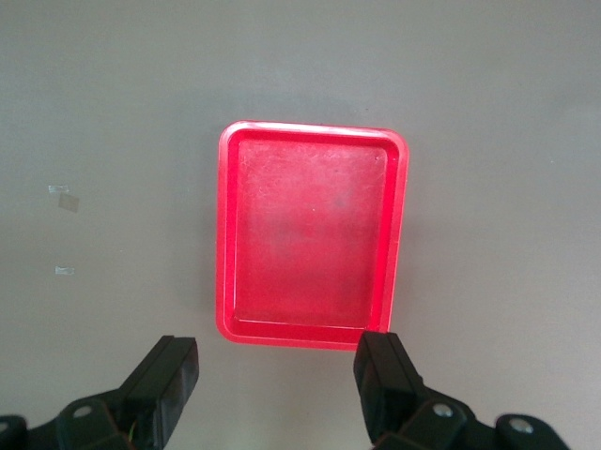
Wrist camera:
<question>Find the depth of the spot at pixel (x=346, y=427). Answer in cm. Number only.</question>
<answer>61.7</answer>
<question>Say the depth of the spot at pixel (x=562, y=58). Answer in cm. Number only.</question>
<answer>50.2</answer>
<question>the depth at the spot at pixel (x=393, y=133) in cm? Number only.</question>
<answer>50.5</answer>
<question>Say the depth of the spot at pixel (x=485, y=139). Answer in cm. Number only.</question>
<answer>52.4</answer>
